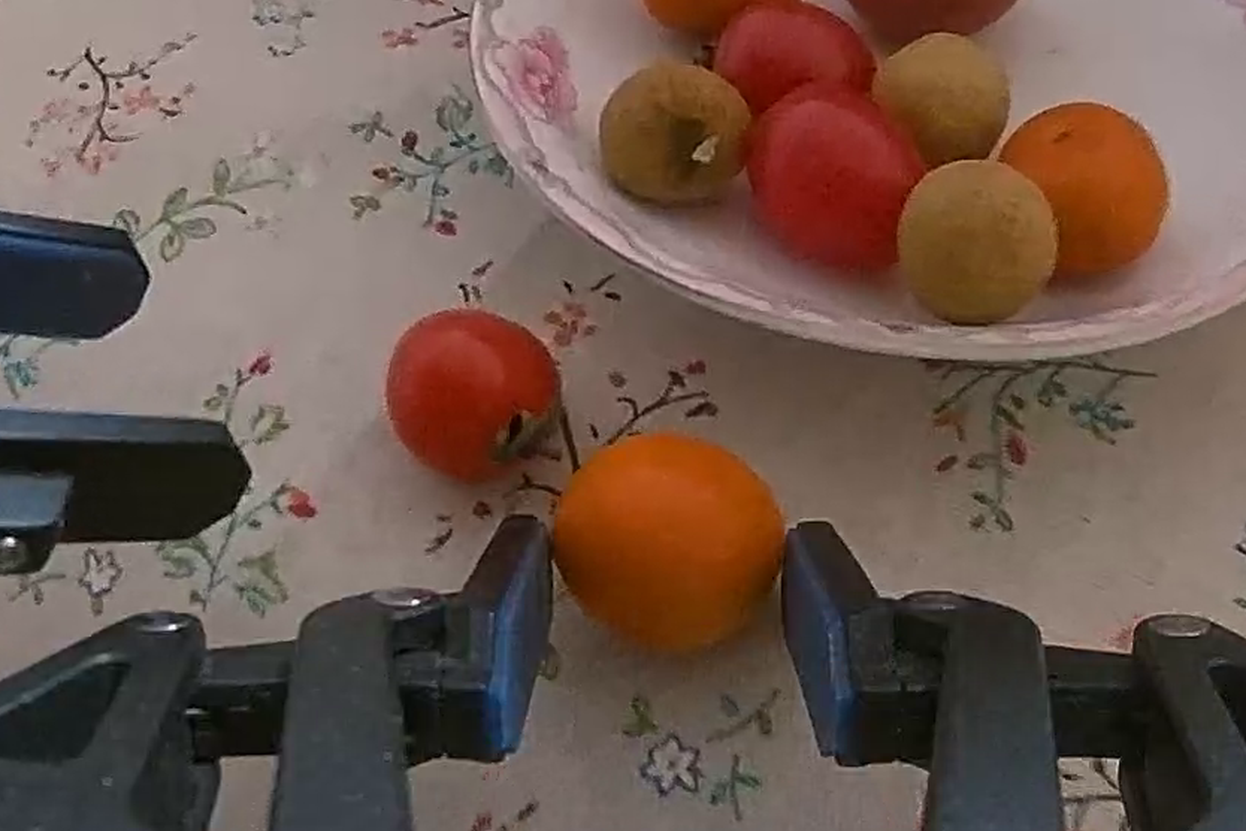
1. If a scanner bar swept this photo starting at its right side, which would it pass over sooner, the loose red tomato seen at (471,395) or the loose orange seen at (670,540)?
the loose orange
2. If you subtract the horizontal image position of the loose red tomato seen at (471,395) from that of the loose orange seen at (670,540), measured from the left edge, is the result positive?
yes
